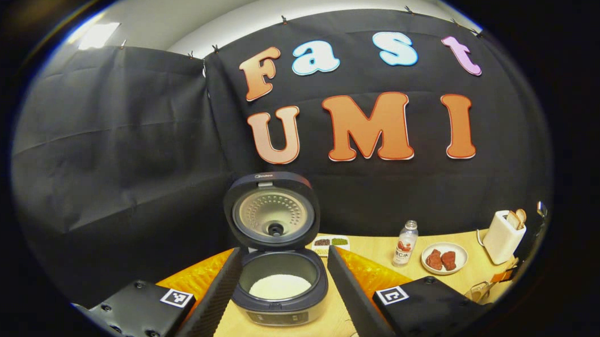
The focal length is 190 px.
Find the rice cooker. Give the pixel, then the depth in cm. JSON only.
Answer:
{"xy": [278, 285], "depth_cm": 41.3}

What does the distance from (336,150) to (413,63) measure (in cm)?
60.9

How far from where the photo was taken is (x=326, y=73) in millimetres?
724

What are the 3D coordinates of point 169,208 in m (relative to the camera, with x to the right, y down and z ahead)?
(-0.598, 0.207, 0.656)

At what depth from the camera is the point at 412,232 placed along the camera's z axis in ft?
1.456

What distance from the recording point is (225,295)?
0.289ft

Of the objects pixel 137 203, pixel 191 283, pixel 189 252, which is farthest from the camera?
pixel 189 252

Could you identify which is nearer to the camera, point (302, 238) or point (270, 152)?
point (302, 238)

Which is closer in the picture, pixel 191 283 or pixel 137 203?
pixel 191 283

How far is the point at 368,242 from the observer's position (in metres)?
0.668

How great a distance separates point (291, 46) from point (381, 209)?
1.024 metres

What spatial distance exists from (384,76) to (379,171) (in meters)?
0.466

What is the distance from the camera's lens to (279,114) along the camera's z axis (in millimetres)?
861

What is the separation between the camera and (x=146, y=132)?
0.606 metres

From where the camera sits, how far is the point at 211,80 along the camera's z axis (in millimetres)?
1020

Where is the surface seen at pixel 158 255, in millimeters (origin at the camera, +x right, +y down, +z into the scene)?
(-627, 447, 538)

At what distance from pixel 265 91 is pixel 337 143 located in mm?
504

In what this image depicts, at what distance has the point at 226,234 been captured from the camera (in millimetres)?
968
